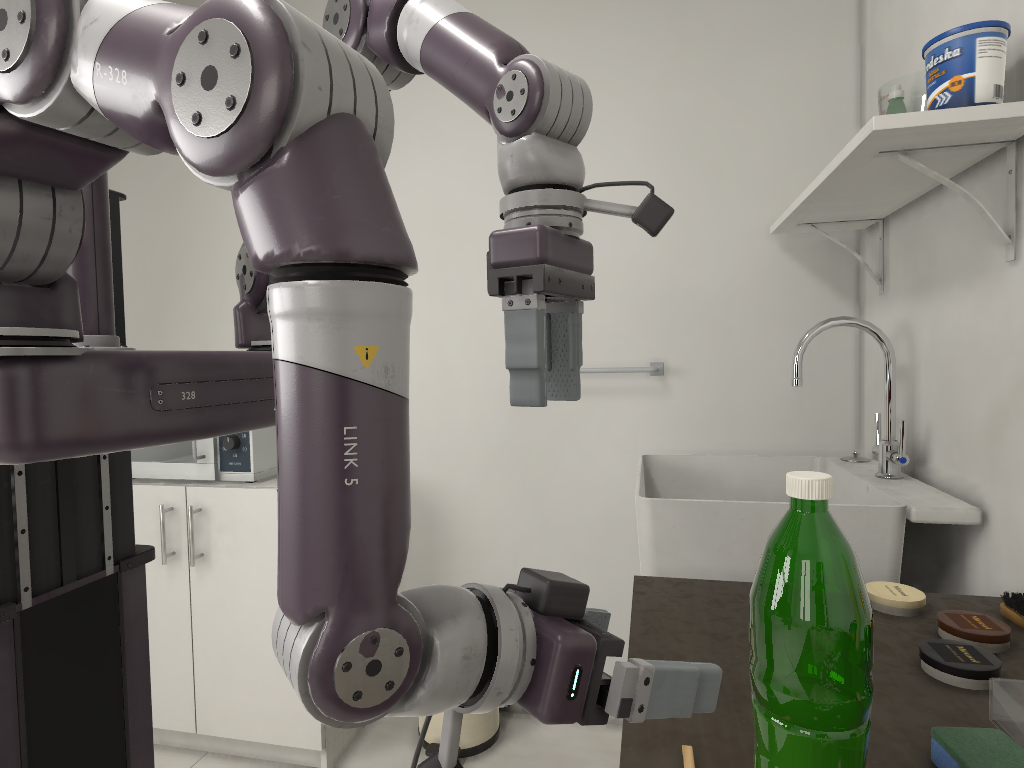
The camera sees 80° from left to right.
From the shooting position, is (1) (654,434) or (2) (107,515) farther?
(1) (654,434)

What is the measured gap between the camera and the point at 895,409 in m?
1.327

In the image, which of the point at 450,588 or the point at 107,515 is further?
the point at 107,515

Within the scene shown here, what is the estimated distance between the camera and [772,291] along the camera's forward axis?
173.4cm

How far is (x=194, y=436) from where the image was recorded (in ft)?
1.721

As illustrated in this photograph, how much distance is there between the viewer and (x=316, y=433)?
274 millimetres

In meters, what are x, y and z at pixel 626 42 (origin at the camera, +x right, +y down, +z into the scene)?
(0.339, -1.010, 1.792)

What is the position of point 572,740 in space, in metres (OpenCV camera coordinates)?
(0.180, 1.061, 1.803)

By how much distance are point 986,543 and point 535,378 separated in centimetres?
104.8

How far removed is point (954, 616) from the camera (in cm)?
83.0

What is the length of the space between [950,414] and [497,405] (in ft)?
3.847

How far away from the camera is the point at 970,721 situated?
0.636m

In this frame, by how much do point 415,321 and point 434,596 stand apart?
169.3 cm

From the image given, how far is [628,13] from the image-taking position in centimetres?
178.7

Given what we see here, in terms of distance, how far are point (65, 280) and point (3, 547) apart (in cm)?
31.3

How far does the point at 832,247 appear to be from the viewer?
1.694 meters

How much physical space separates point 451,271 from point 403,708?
1731 millimetres

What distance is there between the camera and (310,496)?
0.276m

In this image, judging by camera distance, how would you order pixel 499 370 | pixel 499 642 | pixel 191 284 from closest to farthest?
pixel 499 642 → pixel 499 370 → pixel 191 284

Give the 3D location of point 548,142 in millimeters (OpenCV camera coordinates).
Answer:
(28, -183, 459)

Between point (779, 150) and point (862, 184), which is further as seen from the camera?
point (779, 150)

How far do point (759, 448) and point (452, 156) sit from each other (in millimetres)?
1297

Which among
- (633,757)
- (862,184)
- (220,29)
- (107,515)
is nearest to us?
(220,29)
